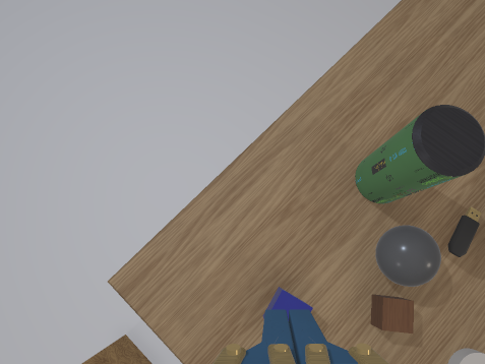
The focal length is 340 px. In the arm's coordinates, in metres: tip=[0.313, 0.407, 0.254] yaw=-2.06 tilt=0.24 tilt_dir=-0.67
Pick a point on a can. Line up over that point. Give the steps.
Can: at (423, 154)
Going straight down, the gripper lands at: (261, 289)
Offset right in the image ~ 0.104 m
Offset up in the image ~ 0.098 m
Image right, in the arm's axes = (cos(yaw), sin(yaw)) = (cos(-2.06), sin(-2.06)) = (-0.470, -0.883)
Image up, in the arm's axes = (-sin(yaw), cos(yaw)) = (0.883, -0.470)
Move = offset right * image right + offset up * image up = 0.104 * (-0.470, -0.883) + 0.098 * (0.883, -0.470) = (0.038, -0.138) m
Target = tip + move = (0.313, 0.407) + (0.038, -0.138) = (0.351, 0.269) m
Length of the move = sqrt(0.038**2 + (-0.138)**2) = 0.143 m
Lined up to begin with (within 0.02 m)? 0.143 >= 0.02, so no
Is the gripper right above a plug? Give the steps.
Plug: at (464, 233)
Going straight down, the gripper lands at: (261, 289)
Offset right in the image ~ 0.207 m
Offset up in the image ~ 0.054 m
Image right, in the arm's axes = (cos(yaw), sin(yaw)) = (cos(-2.06), sin(-2.06)) = (-0.470, -0.883)
Image up, in the arm's axes = (-sin(yaw), cos(yaw)) = (0.883, -0.470)
Move = offset right * image right + offset up * image up = 0.207 * (-0.470, -0.883) + 0.054 * (0.883, -0.470) = (-0.050, -0.208) m
Target = tip + move = (0.313, 0.407) + (-0.050, -0.208) = (0.263, 0.199) m
Length of the move = sqrt((-0.050)**2 + (-0.208)**2) = 0.214 m
Lined up (within 0.02 m)? 0.214 >= 0.02, so no
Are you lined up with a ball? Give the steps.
Ball: at (408, 255)
Going straight down, the gripper lands at: (261, 289)
Offset right in the image ~ 0.124 m
Offset up in the image ~ 0.031 m
Image right, in the arm's axes = (cos(yaw), sin(yaw)) = (cos(-2.06), sin(-2.06)) = (-0.470, -0.883)
Image up, in the arm's axes = (-sin(yaw), cos(yaw)) = (0.883, -0.470)
Move = offset right * image right + offset up * image up = 0.124 * (-0.470, -0.883) + 0.031 * (0.883, -0.470) = (-0.031, -0.124) m
Target = tip + move = (0.313, 0.407) + (-0.031, -0.124) = (0.282, 0.283) m
Length of the move = sqrt((-0.031)**2 + (-0.124)**2) = 0.128 m
Lined up (within 0.02 m)? 0.128 >= 0.02, so no
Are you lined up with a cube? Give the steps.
Cube: at (392, 313)
Going straight down, the gripper lands at: (261, 289)
Offset right in the image ~ 0.117 m
Offset up in the image ~ -0.020 m
Image right, in the arm's axes = (cos(yaw), sin(yaw)) = (cos(-2.06), sin(-2.06)) = (-0.470, -0.883)
Image up, in the arm's axes = (-sin(yaw), cos(yaw)) = (0.883, -0.470)
Move = offset right * image right + offset up * image up = 0.117 * (-0.470, -0.883) + (-0.020) * (0.883, -0.470) = (-0.073, -0.094) m
Target = tip + move = (0.313, 0.407) + (-0.073, -0.094) = (0.240, 0.313) m
Length of the move = sqrt((-0.073)**2 + (-0.094)**2) = 0.119 m
Lined up (within 0.02 m)? 0.119 >= 0.02, so no
